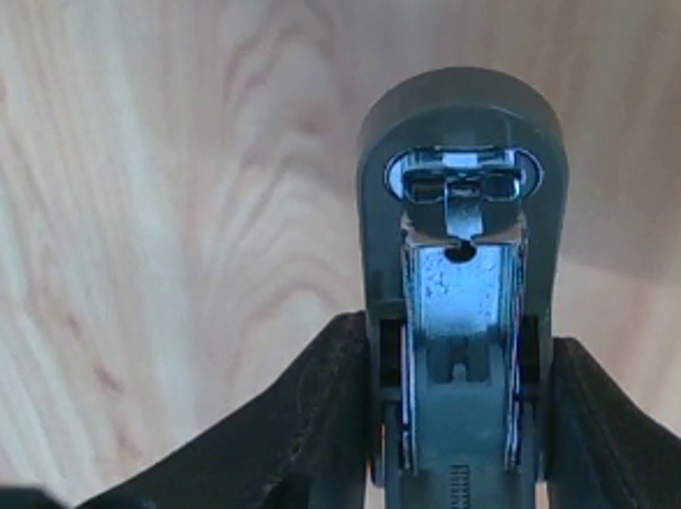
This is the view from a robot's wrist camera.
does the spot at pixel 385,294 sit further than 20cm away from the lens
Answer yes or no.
No.
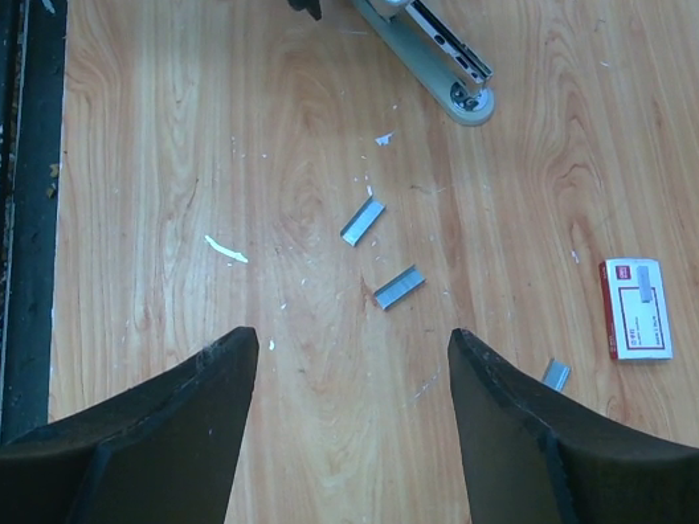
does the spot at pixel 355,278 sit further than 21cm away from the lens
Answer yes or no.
Yes.
